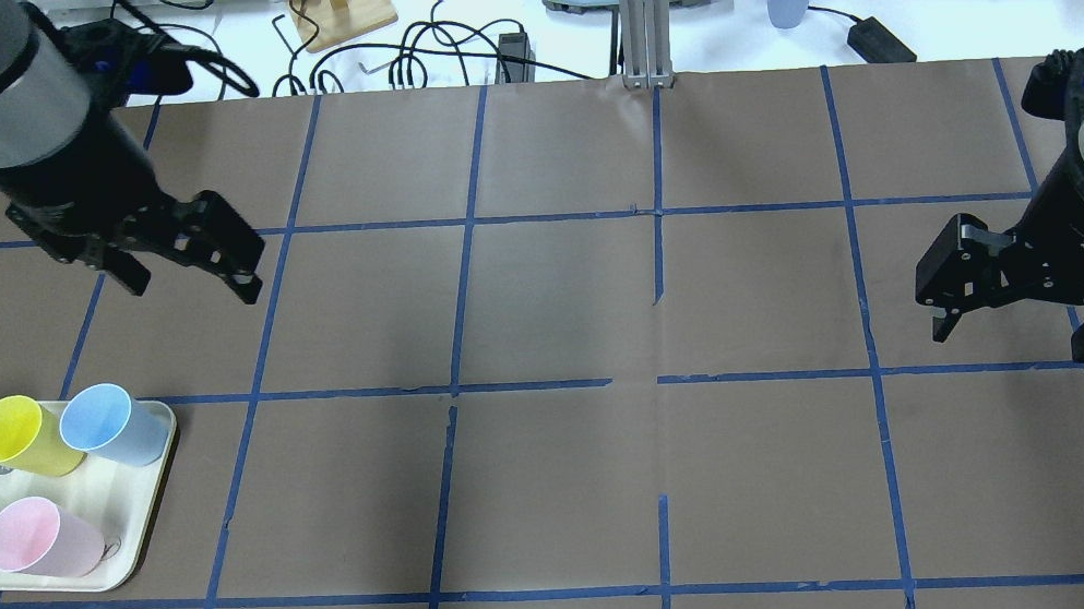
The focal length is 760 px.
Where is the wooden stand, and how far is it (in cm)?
(320, 24), 125.9 cm
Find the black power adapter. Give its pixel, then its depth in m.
(515, 61), 1.186 m
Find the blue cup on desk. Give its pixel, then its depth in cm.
(783, 13), 118.8 cm
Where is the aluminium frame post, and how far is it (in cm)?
(645, 24), 97.0 cm
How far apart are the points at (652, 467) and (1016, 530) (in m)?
0.386
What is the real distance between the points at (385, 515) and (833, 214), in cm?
64.6
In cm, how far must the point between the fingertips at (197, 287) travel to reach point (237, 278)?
6.0
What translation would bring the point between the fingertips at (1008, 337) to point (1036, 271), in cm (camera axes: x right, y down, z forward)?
-2.4, -3.2, -8.5
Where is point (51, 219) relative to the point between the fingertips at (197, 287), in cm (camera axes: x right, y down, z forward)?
-0.7, -2.2, -13.3
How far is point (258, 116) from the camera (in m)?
1.093
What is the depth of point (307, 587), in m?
0.804
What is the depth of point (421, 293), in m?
0.951
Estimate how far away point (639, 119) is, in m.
1.042
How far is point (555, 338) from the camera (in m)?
0.912
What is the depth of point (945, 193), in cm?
96.6
